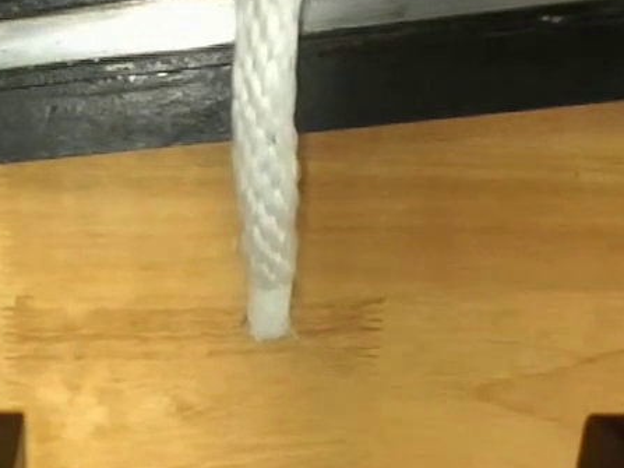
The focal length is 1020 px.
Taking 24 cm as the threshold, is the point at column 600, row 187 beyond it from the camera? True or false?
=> True
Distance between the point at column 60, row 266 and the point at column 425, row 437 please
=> 14.5 cm
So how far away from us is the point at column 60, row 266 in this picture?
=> 36.1 cm
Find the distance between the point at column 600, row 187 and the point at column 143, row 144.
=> 15.6 cm
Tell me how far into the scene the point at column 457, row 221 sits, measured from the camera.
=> 36.3 cm
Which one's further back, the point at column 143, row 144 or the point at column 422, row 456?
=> The point at column 422, row 456
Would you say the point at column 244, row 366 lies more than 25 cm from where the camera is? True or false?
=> True
